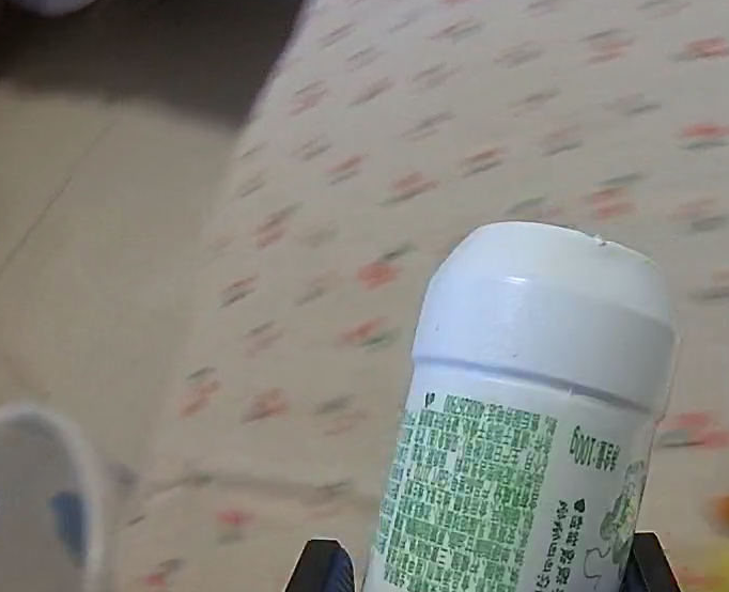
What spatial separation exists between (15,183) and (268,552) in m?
1.11

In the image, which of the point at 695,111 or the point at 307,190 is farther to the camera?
the point at 307,190

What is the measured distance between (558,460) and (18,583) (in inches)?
17.97

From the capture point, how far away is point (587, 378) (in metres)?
0.08

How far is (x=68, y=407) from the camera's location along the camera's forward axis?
847 millimetres

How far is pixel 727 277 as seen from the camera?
23.3 cm

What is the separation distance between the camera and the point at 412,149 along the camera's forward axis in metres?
0.33

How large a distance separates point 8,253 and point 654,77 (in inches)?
39.94

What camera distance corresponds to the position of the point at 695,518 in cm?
19.9

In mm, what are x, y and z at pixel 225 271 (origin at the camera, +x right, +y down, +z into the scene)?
(-62, -11, 354)

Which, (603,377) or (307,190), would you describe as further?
(307,190)

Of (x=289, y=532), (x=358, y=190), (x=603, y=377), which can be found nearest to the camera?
(x=603, y=377)

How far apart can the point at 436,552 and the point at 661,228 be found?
0.663 feet

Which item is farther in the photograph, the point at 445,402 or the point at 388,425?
the point at 388,425

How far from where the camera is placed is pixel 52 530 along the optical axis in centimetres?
45.4

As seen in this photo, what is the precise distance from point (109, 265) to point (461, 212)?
738 millimetres

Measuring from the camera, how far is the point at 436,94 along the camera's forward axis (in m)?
0.34

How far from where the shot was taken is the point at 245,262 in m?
0.35

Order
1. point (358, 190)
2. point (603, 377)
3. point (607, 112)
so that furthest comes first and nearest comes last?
point (358, 190) → point (607, 112) → point (603, 377)

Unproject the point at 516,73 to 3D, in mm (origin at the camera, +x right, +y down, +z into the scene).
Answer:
(62, -95, 324)

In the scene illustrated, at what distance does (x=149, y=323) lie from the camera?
0.85 m

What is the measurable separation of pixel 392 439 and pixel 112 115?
1019 millimetres

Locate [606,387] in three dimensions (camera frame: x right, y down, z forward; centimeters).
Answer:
(2.5, 0.9, 8.0)
